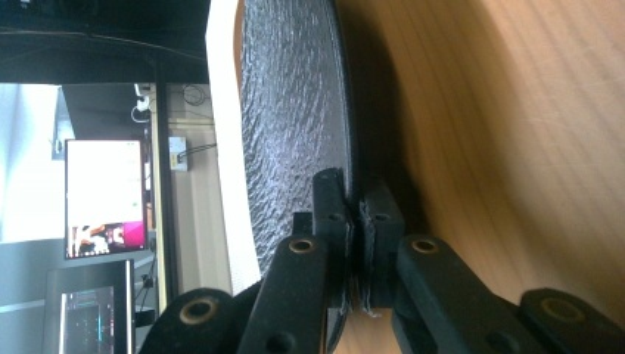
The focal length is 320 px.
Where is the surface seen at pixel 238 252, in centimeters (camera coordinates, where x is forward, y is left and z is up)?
(43.3, 10.2, -10.4)

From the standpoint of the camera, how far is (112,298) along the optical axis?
5.116 feet

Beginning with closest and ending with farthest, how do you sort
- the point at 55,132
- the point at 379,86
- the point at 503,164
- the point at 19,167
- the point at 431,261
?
the point at 431,261
the point at 503,164
the point at 379,86
the point at 19,167
the point at 55,132

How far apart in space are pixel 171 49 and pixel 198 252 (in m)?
0.893

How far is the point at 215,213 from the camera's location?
5.032 ft

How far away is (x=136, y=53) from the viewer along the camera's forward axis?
1.332m

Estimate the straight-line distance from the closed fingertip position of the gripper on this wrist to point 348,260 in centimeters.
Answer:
3.6

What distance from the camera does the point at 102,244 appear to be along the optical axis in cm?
158.1

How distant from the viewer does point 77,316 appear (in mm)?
1481

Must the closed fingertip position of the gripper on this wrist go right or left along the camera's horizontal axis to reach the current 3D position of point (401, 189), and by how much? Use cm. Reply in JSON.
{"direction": "right", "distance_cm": 2.0}

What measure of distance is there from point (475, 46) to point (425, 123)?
28mm

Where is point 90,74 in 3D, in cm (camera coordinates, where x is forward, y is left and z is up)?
(126.8, 89.1, 40.7)

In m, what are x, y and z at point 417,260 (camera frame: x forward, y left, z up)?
(0.066, -0.022, -0.017)

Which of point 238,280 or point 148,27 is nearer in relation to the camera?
point 238,280

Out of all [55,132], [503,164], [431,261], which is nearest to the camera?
[431,261]

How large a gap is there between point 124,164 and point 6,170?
2.339 m

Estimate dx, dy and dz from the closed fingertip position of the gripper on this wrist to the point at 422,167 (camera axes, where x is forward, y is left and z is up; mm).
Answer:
(1, -29, 11)

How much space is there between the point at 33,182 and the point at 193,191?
2.685 metres

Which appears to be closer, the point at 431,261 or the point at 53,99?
the point at 431,261

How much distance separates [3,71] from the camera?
3.688ft

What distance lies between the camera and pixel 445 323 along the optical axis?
0.167 feet

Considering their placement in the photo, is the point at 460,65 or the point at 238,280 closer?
the point at 460,65

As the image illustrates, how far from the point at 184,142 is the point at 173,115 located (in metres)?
0.151

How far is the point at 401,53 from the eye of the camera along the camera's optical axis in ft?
0.396

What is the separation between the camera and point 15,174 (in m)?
3.069

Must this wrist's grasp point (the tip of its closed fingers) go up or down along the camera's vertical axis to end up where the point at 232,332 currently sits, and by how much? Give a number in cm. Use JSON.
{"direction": "down", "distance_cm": 2.0}

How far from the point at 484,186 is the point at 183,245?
1500 mm
